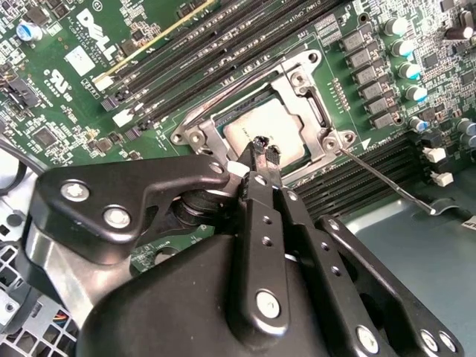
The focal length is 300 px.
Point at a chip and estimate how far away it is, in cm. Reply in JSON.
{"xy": [43, 137], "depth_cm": 18.8}
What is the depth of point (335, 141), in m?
0.182
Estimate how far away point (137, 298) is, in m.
0.060
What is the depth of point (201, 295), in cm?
6.8
